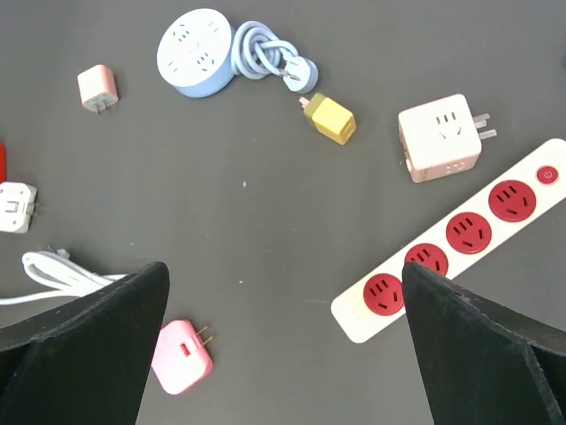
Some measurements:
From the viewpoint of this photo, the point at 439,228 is 34.1 cm away.
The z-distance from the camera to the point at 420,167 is 33.2 cm.
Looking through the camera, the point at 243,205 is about 43.4 cm away.
